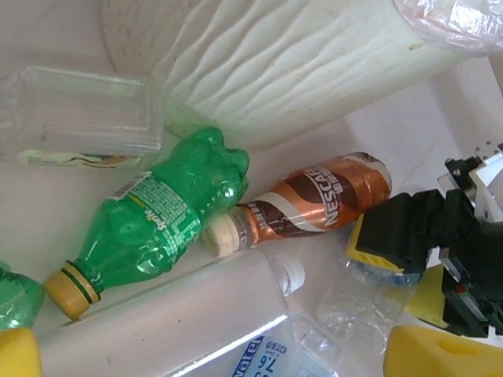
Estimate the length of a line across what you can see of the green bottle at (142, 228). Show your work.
Physical span ≈ 15.2 cm
Edges: (63, 309), (224, 147)
Span in the image = √((224 - 63)² + (309 - 147)²) = 228 px
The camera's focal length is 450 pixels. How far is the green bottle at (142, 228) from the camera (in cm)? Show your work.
Depth = focal length · physical span / span in the image = 450 · 15.2 / 228 = 30.0 cm
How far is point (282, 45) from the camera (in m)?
0.232
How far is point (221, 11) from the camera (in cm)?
23.5
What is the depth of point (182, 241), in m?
0.289
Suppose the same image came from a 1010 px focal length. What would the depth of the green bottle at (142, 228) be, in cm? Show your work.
Depth = focal length · physical span / span in the image = 1010 · 15.2 / 228 = 67.3 cm
